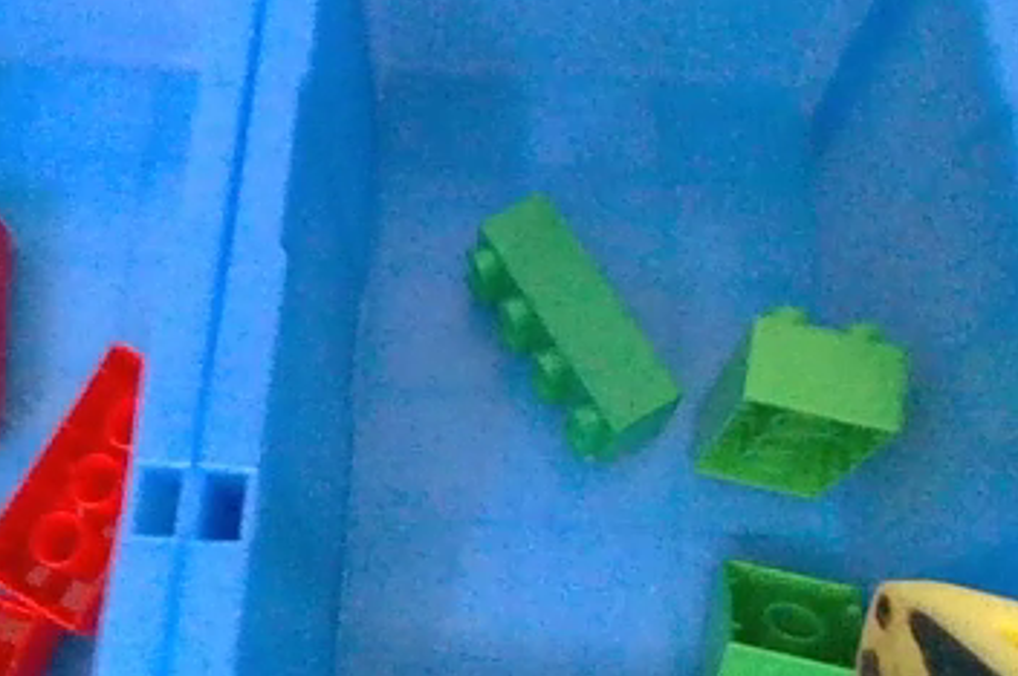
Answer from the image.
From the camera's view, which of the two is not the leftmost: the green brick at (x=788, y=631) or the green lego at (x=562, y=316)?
the green brick

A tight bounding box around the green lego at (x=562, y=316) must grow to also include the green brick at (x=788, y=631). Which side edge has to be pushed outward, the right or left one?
right

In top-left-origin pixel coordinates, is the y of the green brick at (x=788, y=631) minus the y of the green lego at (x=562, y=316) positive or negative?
positive

